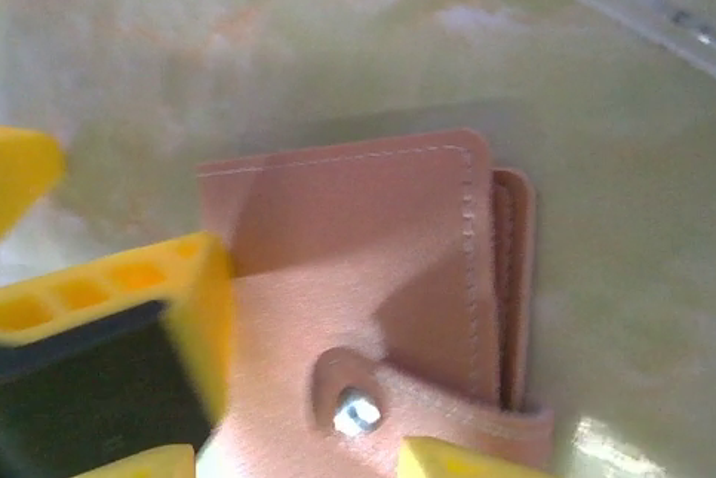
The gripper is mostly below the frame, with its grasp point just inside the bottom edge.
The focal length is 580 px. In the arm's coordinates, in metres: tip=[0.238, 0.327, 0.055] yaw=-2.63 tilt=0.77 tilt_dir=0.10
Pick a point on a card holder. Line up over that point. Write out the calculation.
Card holder: at (369, 256)
Where the gripper would land: (402, 402)
Error right in the picture ~ -0.007 m
Error up in the picture ~ 0.029 m
Picture right, in the arm's axes = (cos(yaw), sin(yaw)) = (cos(-2.63), sin(-2.63)) = (-0.872, -0.490)
Picture up, in the arm's axes = (-sin(yaw), cos(yaw)) = (0.490, -0.872)
Move = error right * picture right + error up * picture up = -0.007 * (-0.872, -0.490) + 0.029 * (0.490, -0.872) = (0.020, -0.022) m
Target = tip + move = (0.238, 0.327) + (0.020, -0.022) = (0.258, 0.305) m
Length of the move = sqrt(0.020**2 + (-0.022)**2) = 0.030 m
Lined up to begin with (within 0.02 m)? 0.030 >= 0.02, so no
